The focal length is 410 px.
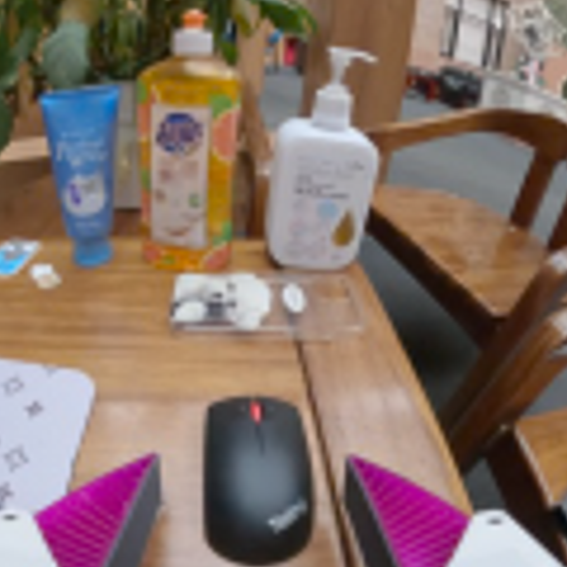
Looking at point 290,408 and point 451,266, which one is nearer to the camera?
point 290,408

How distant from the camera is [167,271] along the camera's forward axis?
1.175 feet

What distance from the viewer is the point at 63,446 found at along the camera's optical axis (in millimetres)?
200

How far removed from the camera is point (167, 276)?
0.35 m

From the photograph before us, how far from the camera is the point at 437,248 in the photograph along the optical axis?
840 millimetres

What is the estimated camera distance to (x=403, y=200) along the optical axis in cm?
104.5

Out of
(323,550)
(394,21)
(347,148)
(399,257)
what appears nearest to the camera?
(323,550)

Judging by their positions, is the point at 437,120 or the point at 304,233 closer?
the point at 304,233

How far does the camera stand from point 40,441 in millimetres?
198

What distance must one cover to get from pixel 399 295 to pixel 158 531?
140.8 centimetres

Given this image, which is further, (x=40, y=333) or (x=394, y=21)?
(x=394, y=21)

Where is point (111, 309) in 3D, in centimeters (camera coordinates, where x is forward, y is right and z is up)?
(30.7, -13.6, -1.9)

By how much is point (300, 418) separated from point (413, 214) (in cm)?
84.1

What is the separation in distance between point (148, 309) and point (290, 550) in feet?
0.70

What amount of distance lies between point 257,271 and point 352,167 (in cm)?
12.6

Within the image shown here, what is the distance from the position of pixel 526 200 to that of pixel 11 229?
135.2 cm

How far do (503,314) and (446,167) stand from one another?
2.60 meters

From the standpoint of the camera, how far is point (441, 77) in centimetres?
604.2

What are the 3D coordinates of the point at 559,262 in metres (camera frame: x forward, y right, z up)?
(0.552, 0.445, 0.042)

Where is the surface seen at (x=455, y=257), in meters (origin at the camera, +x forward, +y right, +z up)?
(0.821, 0.365, 0.059)

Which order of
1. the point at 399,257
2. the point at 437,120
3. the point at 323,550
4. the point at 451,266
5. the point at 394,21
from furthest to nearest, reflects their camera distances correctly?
the point at 394,21 → the point at 437,120 → the point at 399,257 → the point at 451,266 → the point at 323,550

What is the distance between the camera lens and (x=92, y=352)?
26.8 cm

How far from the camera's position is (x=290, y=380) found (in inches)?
10.76
